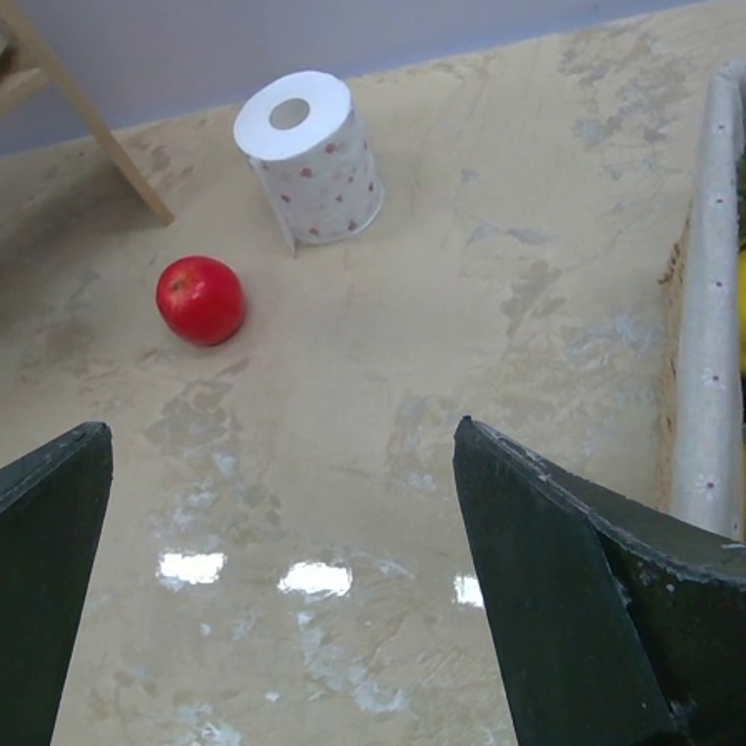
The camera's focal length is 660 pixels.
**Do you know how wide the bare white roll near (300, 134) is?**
0.095 m

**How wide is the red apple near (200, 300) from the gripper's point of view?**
0.076 m

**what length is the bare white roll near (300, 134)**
0.151 m

